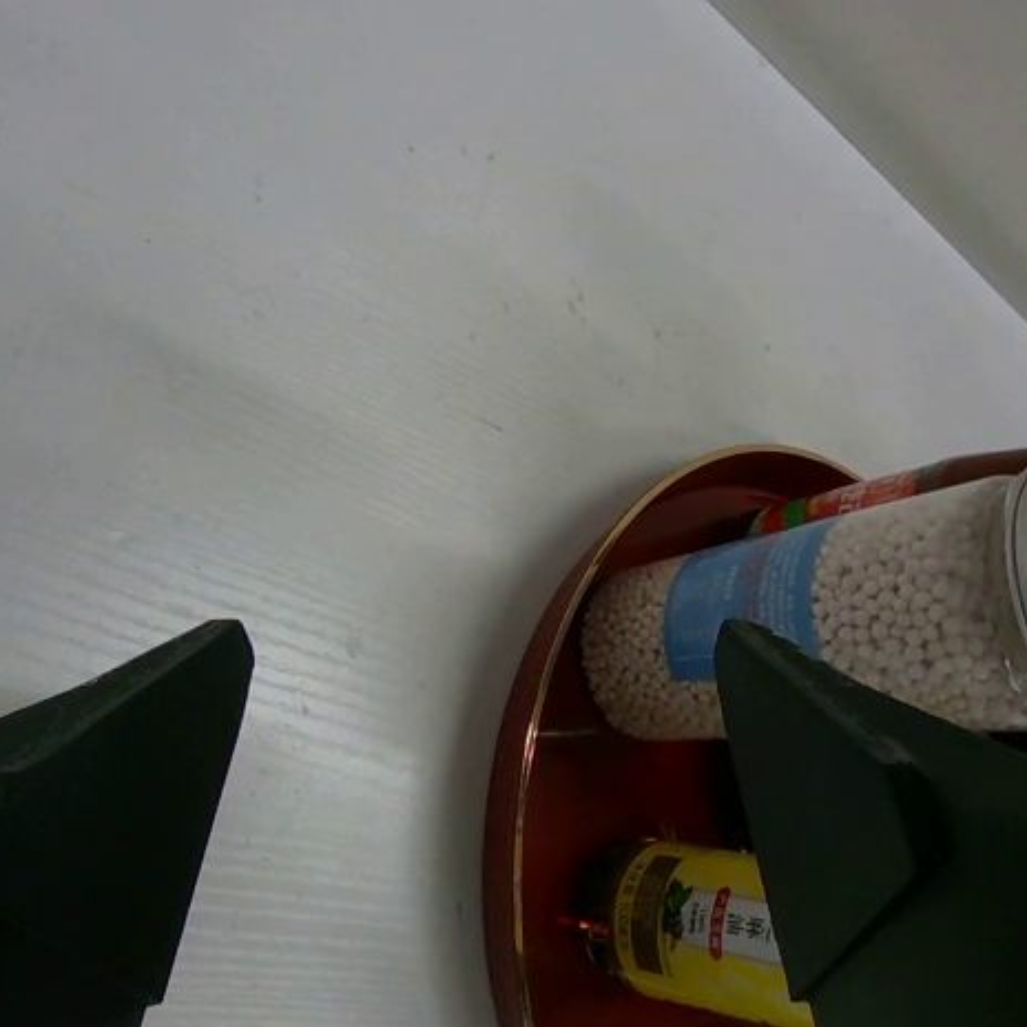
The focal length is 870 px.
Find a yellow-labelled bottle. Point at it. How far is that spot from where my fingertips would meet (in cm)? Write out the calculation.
Where the fingertips would meet: pixel (478, 640), depth ≈ 14.9 cm
Yellow-labelled bottle: pixel (698, 939), depth ≈ 22.3 cm
Forward = object depth − fingertip depth = 22.3 − 14.9 = 7.4 cm
Right of the fingertips ≈ 5.5 cm
Down from the fingertips ≈ 8.6 cm
Straight-line distance = √(forward² + right² + down²) = √(7.4² + 5.5² + 8.6²) = 12.6 cm
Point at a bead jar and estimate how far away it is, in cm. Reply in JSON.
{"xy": [857, 620], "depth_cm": 20.1}
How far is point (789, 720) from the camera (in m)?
0.111
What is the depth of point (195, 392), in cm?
22.4
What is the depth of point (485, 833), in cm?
24.5
